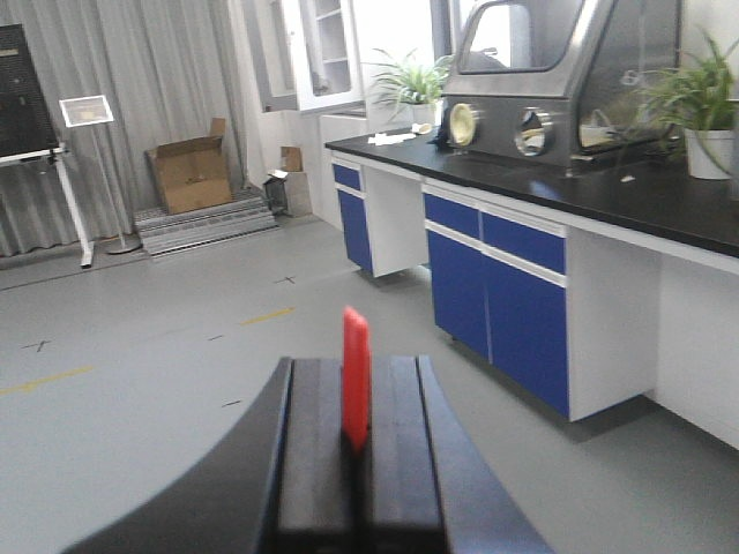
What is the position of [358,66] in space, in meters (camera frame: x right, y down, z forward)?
(0.011, -0.989, 3.048)

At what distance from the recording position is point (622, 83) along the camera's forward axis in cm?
164.3

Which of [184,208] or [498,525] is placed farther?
[184,208]

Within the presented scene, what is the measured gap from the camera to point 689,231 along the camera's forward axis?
114.0cm

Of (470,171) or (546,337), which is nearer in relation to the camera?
(546,337)

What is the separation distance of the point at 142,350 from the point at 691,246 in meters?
2.29

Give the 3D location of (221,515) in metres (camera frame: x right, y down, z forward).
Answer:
(-0.016, 0.032, 0.069)

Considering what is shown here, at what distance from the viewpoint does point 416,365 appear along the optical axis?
0.11m

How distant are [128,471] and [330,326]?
106.3 cm

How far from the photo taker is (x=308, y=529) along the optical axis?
0.243 feet

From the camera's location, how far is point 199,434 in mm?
1960

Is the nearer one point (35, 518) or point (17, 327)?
point (35, 518)

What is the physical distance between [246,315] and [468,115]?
149.7 cm

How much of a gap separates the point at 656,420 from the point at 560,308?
50.5 centimetres

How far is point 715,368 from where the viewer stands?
1.55 meters

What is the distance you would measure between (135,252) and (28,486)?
8.482 feet

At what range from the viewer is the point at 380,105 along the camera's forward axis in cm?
313.0

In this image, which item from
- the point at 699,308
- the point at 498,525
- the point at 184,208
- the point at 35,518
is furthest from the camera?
the point at 184,208

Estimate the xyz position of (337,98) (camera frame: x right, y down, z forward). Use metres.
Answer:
(-0.101, -0.823, 3.067)

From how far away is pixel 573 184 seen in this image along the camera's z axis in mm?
1586

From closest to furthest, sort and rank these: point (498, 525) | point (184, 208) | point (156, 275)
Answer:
point (498, 525), point (156, 275), point (184, 208)

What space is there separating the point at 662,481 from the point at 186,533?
68.75 inches

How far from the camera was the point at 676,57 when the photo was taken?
1662mm
